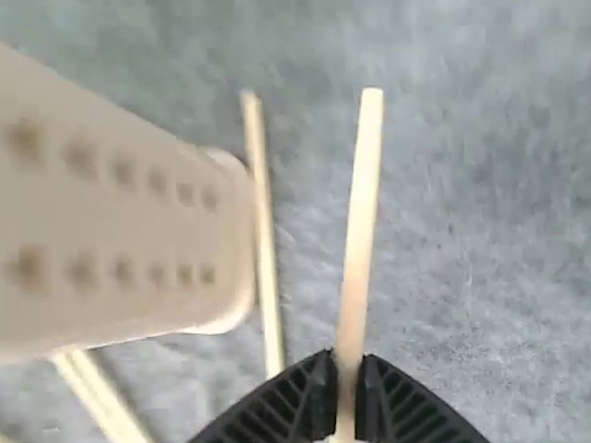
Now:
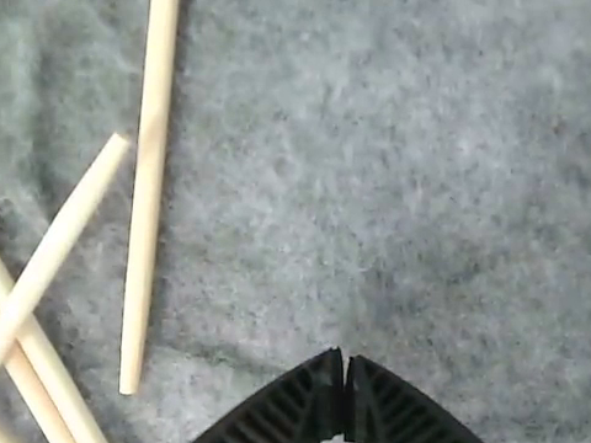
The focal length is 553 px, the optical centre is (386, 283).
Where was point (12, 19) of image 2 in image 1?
[189, 377]
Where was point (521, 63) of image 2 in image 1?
[477, 353]
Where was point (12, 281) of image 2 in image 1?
out of view
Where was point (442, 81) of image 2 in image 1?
[434, 370]
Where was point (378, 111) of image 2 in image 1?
hidden
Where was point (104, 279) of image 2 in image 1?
out of view
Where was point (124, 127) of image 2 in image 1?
hidden
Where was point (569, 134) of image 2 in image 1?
[515, 387]
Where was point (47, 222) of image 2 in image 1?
out of view
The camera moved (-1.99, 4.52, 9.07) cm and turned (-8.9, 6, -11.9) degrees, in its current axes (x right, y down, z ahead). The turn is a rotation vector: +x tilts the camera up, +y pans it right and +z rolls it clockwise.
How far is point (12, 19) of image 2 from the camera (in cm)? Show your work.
In image 1: (189, 377)
Lens distortion: small
With the camera's turn undone = (189, 377) rotated by (8.9, -6, 11.9) degrees = (116, 243)
Disparity in y = 243 - 19 = 224 px
Pixels from centre = 243 - 283 = -40 px
Depth = (focal length · move down - pixels from centre · move ahead) / disparity = (553 · 4.52 - (-40) · 9.07) / 224 = (2499.56 - (-362.8)) / 224 = 2862.36 / 224 = 12.8 cm
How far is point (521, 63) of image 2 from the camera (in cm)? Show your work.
In image 1: (477, 353)
Lens distortion: small
With the camera's turn undone = (477, 353) rotated by (8.9, -6, 11.9) degrees = (411, 278)
Disparity in y = 278 - 63 = 215 px
Pixels from centre = 278 - 283 = -5 px
Depth = (focal length · move down - pixels from centre · move ahead) / disparity = (553 · 4.52 - (-5) · 9.07) / 215 = (2499.56 - (-45.35)) / 215 = 2544.91 / 215 = 11.8 cm
